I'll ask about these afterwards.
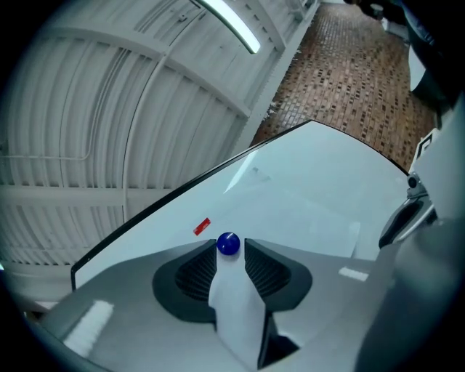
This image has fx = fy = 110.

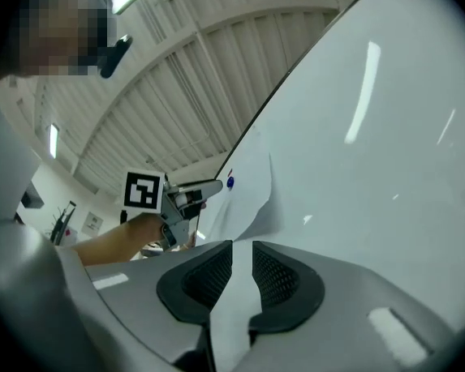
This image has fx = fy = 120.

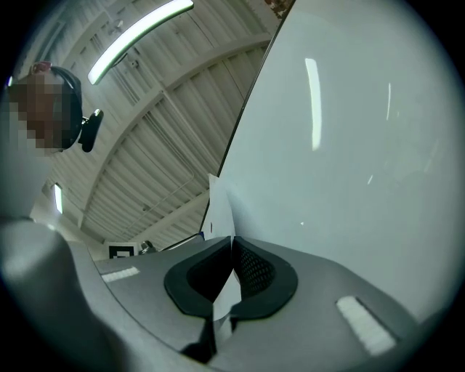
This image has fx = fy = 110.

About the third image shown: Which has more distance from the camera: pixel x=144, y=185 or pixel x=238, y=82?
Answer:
Probably pixel x=144, y=185.
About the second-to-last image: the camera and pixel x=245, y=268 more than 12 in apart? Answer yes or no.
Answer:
No.
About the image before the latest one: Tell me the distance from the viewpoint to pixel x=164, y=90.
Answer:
It's roughly 42.8 in from the lens.
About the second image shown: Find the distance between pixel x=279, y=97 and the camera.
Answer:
The depth is 8.4 in.
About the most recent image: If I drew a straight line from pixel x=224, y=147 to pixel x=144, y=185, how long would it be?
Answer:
About 54.6 in apart.
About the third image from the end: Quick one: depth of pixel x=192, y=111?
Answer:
Roughly 43.5 in from the viewpoint.
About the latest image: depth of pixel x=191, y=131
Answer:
About 48.5 in from the camera.
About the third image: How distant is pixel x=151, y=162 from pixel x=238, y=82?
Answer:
59.7 in or so.
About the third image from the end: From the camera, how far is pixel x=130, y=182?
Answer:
Roughly 39.5 in.
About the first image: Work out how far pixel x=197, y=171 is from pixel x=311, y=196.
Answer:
They're about 64.3 in apart.
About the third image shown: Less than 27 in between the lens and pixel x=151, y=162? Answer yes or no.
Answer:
No.
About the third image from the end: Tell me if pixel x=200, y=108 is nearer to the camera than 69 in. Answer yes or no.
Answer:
Yes.
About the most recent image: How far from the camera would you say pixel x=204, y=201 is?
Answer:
67.9 in or so.
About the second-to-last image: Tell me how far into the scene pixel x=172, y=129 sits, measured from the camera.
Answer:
57.9 in, roughly.
